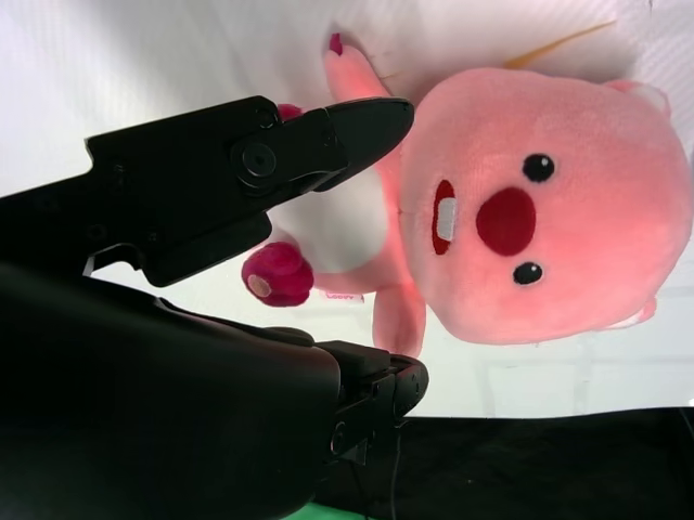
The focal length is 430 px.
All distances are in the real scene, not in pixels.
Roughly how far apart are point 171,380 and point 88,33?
214 mm

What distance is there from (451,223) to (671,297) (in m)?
0.209

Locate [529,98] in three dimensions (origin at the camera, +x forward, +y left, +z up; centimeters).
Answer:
(14.0, -5.9, 5.4)

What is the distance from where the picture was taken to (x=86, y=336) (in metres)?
0.055

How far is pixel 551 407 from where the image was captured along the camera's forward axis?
396 mm

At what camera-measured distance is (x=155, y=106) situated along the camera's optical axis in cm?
22.6

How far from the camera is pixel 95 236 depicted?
2.72 inches

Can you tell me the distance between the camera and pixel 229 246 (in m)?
0.087

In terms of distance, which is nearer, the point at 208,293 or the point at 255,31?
the point at 255,31

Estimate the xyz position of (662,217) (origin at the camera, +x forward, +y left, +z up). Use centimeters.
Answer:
(13.2, -9.7, 1.4)

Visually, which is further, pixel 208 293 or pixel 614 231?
pixel 208 293

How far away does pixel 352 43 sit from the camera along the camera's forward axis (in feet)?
0.615

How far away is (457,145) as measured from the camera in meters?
0.148

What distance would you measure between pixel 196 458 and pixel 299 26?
0.592 ft

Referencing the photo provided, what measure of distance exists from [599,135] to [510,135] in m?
0.026

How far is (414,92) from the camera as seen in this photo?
20.0cm

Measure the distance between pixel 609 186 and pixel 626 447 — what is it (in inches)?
27.93

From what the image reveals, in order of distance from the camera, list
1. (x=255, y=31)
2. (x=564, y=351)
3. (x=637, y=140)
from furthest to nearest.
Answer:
1. (x=564, y=351)
2. (x=255, y=31)
3. (x=637, y=140)

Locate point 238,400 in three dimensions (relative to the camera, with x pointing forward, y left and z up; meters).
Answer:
(0.068, 0.018, -0.022)

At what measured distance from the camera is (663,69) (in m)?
0.176

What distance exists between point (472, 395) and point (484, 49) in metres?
0.316

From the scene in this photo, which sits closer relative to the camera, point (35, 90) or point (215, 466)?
point (215, 466)

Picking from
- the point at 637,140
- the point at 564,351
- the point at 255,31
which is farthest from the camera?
the point at 564,351
